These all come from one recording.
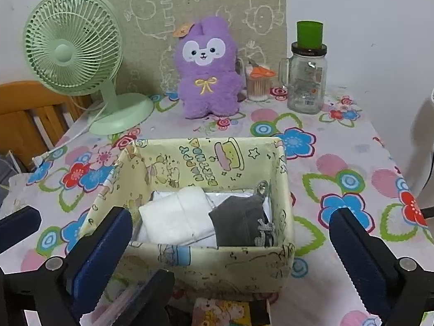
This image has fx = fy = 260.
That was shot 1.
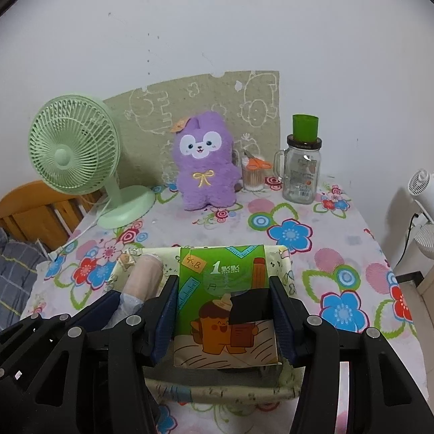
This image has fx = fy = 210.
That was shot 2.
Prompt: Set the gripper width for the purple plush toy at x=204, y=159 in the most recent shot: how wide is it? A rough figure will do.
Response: 12 cm, roughly.

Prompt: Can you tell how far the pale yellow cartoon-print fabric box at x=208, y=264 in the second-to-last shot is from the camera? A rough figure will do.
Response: About 19 cm.

